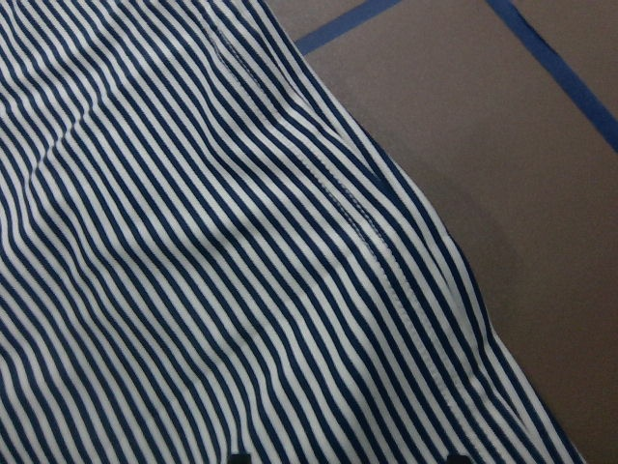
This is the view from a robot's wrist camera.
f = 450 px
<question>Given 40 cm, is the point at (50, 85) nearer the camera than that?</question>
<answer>Yes.</answer>
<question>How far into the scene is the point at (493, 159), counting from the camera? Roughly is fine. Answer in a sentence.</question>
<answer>I'd say 20 cm.</answer>
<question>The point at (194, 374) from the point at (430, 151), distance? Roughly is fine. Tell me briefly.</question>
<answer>Looks like 14 cm.</answer>
